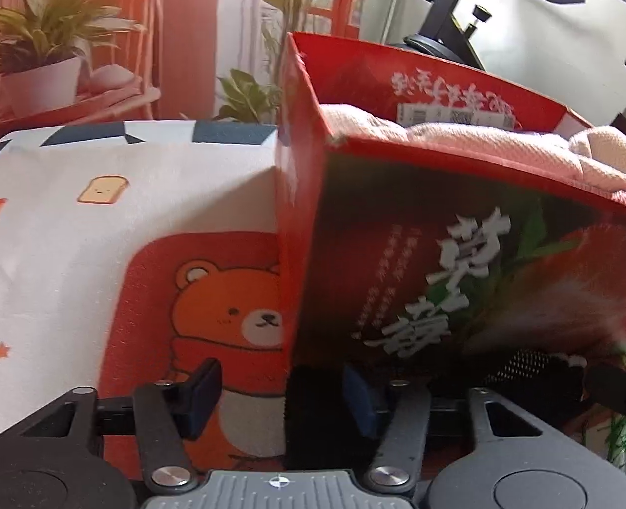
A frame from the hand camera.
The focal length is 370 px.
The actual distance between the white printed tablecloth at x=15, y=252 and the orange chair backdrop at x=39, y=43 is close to 444 millimeters.
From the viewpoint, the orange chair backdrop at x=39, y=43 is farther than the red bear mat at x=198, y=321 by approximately 200 millimeters.
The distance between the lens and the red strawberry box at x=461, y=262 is 137 millimeters.
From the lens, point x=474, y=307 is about 157 millimeters away.
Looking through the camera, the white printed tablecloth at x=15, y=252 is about 214 millimeters away.
